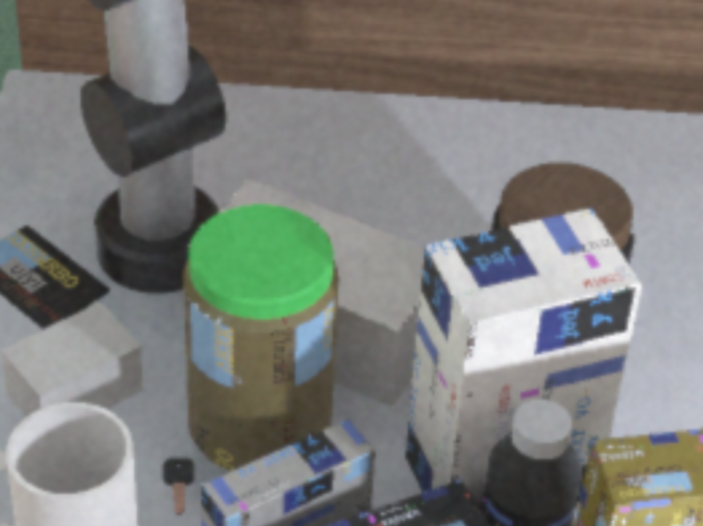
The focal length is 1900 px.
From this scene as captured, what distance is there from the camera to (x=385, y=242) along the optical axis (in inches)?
45.61

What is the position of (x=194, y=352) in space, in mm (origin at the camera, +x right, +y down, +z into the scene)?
(-88, 50, 1060)

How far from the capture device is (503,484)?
100.3 cm

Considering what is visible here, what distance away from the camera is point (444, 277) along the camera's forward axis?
3.237 feet

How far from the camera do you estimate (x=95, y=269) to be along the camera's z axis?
48.36 inches

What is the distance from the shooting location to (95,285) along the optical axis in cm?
121.7

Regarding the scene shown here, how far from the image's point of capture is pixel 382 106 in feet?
4.460

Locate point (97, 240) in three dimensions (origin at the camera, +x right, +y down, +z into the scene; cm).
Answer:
(-16.2, -1.5, 120.9)

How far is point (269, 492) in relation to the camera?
1.013m

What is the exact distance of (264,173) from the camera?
130.2cm

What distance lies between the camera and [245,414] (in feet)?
3.500
